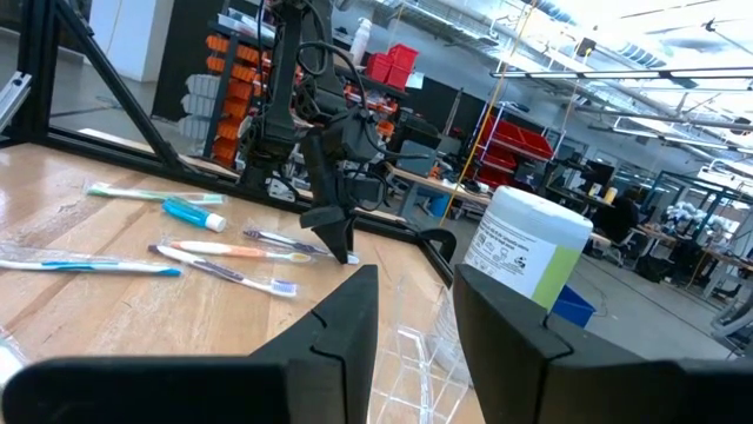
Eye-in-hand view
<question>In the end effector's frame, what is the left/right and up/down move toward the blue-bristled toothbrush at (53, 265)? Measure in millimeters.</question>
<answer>317 millimeters left, 114 millimeters down</answer>
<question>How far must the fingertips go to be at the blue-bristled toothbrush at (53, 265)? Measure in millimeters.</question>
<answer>About 401 millimeters</answer>
